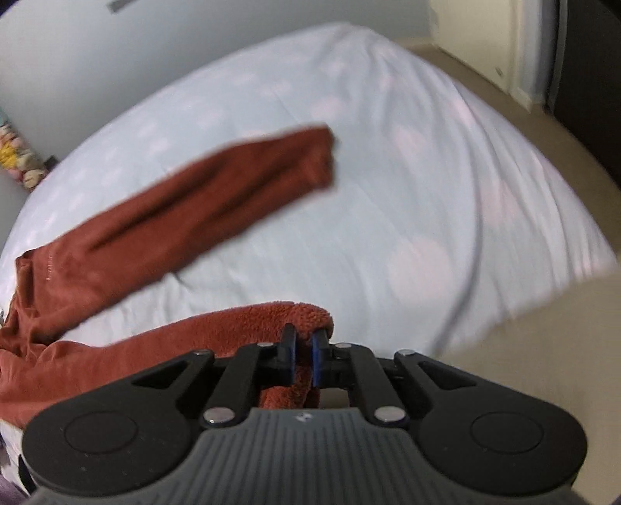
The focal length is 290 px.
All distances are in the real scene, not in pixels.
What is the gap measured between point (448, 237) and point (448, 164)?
112 millimetres

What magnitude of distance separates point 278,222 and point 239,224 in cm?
4.7

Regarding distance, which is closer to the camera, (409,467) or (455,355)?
(409,467)

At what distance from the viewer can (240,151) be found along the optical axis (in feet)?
1.25

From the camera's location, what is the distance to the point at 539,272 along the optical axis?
8.90 inches

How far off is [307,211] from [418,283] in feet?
0.50

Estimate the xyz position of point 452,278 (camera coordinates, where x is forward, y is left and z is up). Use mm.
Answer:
(254, -138, -16)

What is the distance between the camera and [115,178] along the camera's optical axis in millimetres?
554

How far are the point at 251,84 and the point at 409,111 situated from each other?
397mm

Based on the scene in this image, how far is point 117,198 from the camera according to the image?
0.50m

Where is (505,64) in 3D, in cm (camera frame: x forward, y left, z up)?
(95.2, -99.9, 99.5)

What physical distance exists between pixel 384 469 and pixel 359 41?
840 millimetres

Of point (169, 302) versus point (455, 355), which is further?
point (169, 302)

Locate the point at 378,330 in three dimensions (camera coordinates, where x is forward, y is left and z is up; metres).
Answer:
(0.252, -0.064, -0.062)

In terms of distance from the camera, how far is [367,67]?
50.0 centimetres

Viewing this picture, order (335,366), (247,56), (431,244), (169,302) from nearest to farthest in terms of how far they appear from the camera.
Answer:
1. (335,366)
2. (431,244)
3. (169,302)
4. (247,56)

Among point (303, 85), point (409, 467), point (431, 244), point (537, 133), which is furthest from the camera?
point (537, 133)

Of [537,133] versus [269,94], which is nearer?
[269,94]

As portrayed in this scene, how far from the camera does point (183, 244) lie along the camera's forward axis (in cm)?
34.0

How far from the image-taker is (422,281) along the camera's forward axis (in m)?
0.26

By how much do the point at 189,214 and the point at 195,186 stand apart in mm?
45

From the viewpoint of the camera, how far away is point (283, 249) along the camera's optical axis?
1.061ft

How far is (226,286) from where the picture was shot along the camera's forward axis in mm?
322
